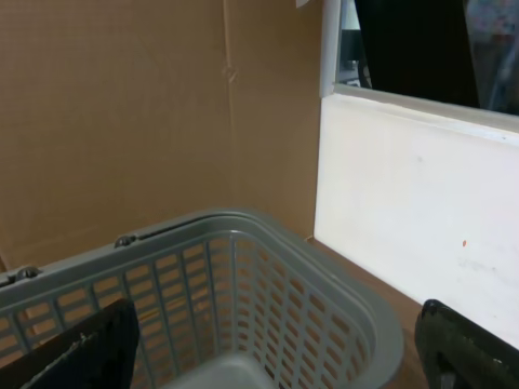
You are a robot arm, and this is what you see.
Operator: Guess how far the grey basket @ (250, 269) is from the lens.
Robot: 47.0 cm
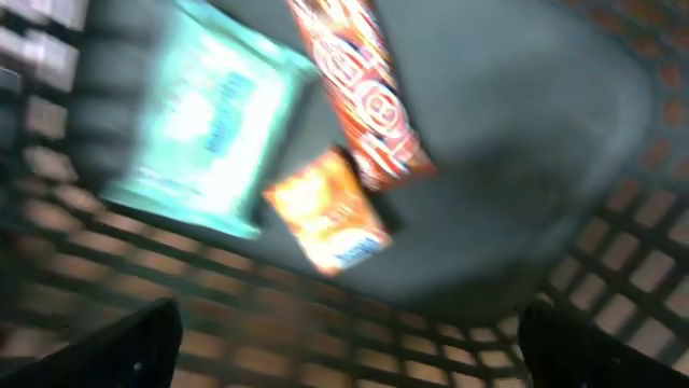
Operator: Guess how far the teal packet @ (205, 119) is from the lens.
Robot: 21.2 cm
